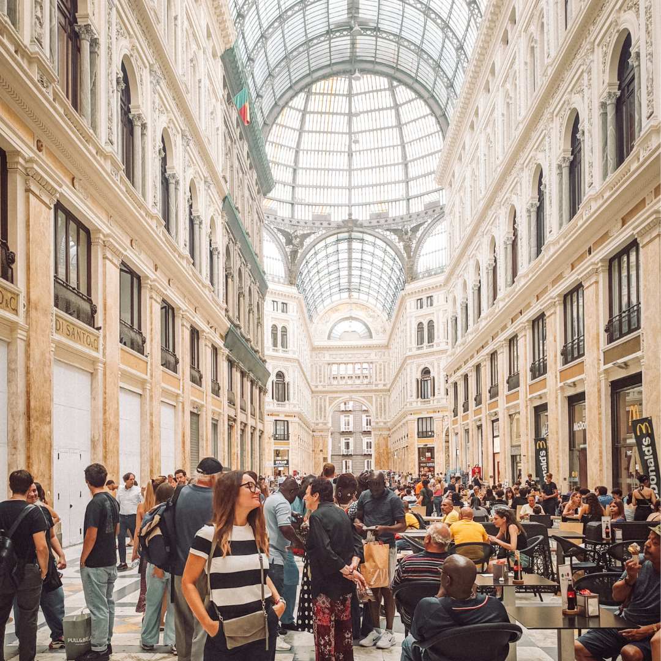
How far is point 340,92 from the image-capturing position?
210ft

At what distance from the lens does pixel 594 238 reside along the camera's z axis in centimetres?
1817

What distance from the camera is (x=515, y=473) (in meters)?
28.5

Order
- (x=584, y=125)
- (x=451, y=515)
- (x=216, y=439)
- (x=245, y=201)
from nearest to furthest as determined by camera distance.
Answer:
1. (x=451, y=515)
2. (x=584, y=125)
3. (x=216, y=439)
4. (x=245, y=201)

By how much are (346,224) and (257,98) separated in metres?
21.7

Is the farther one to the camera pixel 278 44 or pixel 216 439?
pixel 278 44

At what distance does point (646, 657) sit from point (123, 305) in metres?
14.4

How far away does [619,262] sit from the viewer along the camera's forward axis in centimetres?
1692

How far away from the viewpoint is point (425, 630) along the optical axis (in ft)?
14.9

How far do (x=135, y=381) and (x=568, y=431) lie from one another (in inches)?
456

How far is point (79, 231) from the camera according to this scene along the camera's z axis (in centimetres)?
1464

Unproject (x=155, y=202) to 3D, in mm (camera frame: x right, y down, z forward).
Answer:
(-4487, -3292, 19953)

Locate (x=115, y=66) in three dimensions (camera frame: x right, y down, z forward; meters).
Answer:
(-4.49, -5.52, 16.25)

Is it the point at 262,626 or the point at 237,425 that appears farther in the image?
the point at 237,425

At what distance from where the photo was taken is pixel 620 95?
17156 millimetres

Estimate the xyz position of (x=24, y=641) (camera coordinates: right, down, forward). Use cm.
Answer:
(-256, 261, 652)

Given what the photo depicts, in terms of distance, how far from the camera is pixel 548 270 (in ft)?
72.8

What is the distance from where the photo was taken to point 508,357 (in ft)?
96.7

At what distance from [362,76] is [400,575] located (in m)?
59.8

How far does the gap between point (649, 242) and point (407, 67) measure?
4308cm

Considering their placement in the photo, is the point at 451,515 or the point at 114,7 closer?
the point at 451,515

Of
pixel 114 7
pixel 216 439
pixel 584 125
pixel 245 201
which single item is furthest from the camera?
pixel 245 201

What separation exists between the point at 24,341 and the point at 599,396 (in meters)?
12.6
